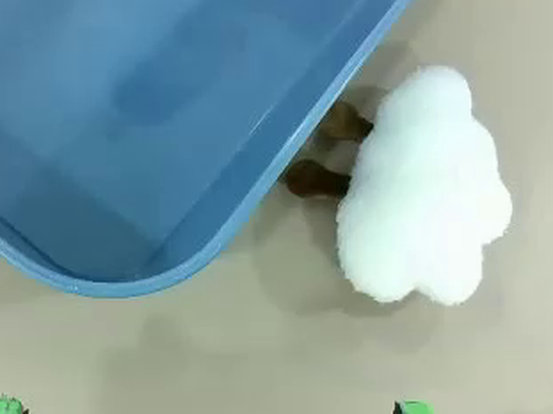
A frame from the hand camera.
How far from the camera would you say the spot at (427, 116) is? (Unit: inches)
Approximately 10 in.
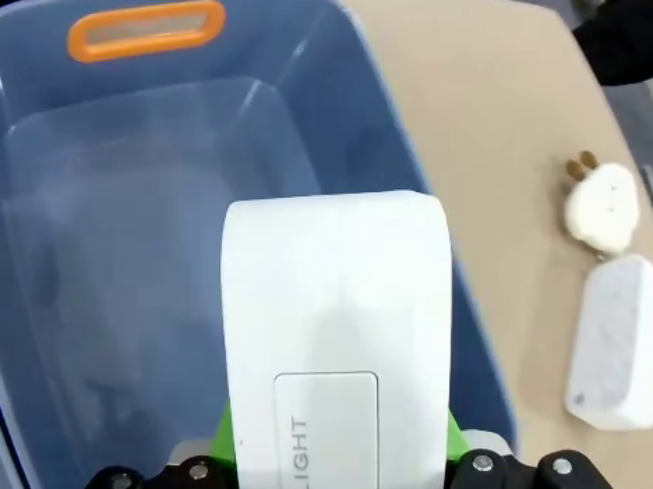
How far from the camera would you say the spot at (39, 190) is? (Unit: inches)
Approximately 9 in.
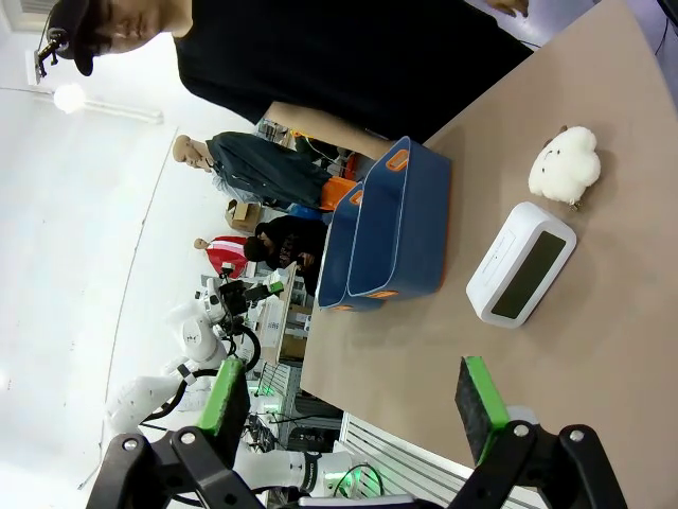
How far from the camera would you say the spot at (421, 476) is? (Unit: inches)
Approximately 29 in.
